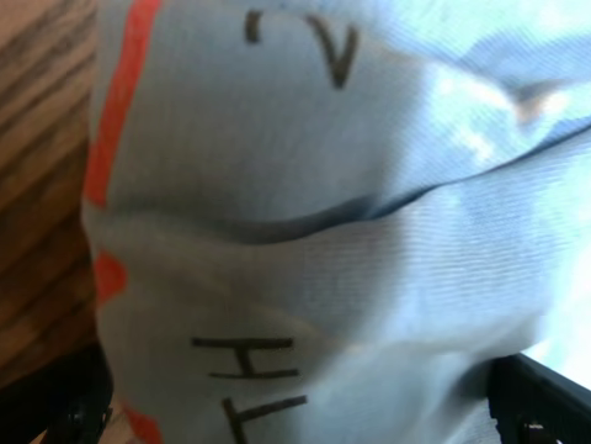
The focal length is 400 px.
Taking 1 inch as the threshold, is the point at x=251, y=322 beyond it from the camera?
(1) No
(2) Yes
2
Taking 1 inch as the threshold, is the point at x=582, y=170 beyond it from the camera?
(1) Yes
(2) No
1
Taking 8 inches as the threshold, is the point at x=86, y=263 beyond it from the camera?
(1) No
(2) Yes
1
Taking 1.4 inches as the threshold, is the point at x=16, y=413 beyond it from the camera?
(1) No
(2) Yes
2
